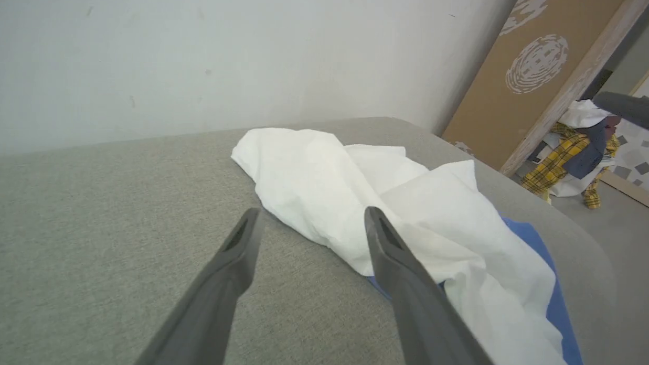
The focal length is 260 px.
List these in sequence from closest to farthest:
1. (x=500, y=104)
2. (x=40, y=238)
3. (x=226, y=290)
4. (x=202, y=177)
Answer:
1. (x=226, y=290)
2. (x=40, y=238)
3. (x=202, y=177)
4. (x=500, y=104)

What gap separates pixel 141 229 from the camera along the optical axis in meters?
0.20

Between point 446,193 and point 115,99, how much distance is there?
1.628 feet

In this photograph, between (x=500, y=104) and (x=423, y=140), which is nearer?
(x=423, y=140)

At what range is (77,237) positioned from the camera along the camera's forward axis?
185mm

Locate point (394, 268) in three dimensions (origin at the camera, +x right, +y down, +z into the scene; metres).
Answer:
(0.021, 0.025, 0.077)

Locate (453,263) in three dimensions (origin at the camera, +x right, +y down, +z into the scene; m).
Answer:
(0.095, 0.060, 0.192)

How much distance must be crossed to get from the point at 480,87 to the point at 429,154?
64.6cm

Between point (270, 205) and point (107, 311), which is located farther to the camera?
point (270, 205)

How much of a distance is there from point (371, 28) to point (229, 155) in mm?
477

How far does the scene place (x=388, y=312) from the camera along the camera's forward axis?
19.7 cm

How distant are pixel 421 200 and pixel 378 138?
0.863 ft

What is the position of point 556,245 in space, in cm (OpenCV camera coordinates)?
(29.7, 8.1, 32.4)

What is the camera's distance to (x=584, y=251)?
0.33 metres

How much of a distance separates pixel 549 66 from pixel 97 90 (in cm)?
101.3

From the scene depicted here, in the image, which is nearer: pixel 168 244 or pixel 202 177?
pixel 168 244

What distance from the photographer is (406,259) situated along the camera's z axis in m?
0.08

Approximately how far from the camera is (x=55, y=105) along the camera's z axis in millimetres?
359

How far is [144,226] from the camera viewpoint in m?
0.20

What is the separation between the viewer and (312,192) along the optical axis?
230 millimetres

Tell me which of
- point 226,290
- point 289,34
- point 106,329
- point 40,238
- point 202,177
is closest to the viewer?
point 226,290

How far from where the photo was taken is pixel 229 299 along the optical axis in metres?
0.07
